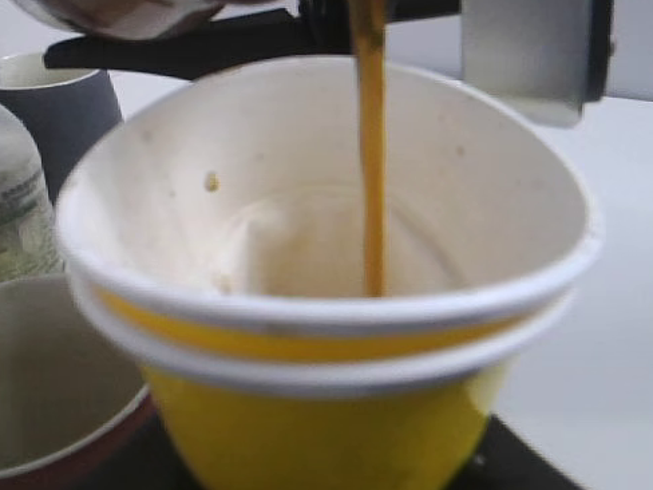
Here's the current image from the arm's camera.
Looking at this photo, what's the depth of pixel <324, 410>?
Approx. 6.1 cm.

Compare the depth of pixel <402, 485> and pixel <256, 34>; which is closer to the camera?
Pixel <402, 485>.

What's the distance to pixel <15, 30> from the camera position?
Approx. 55.2 cm.

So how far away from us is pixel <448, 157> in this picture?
Approx. 11.3 cm.

